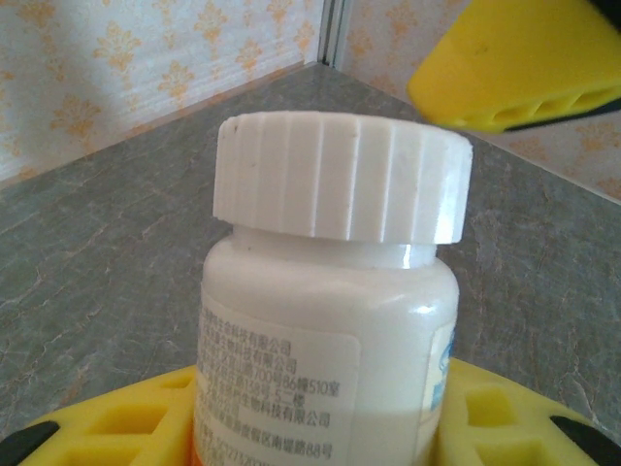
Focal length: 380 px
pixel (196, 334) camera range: 31.4 centimetres
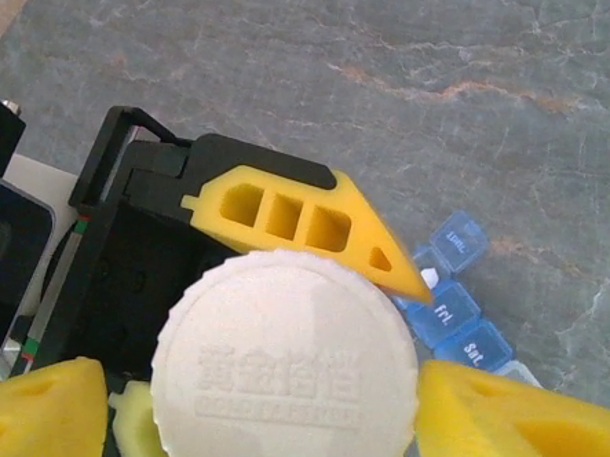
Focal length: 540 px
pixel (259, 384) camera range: 8.2 centimetres
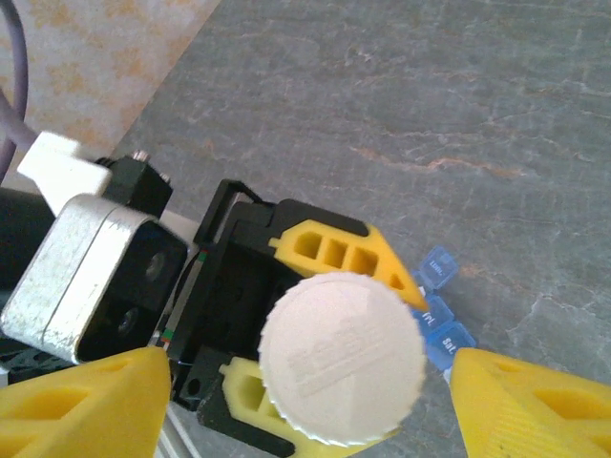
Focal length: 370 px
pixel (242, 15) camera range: 55.9 centimetres
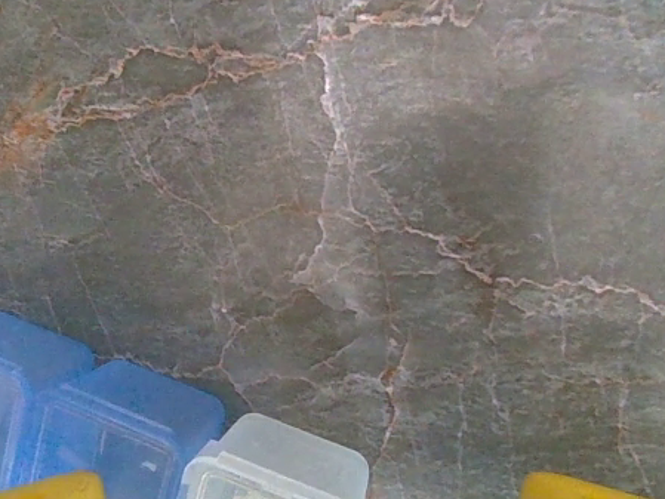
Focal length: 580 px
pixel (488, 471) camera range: 10.2 centimetres
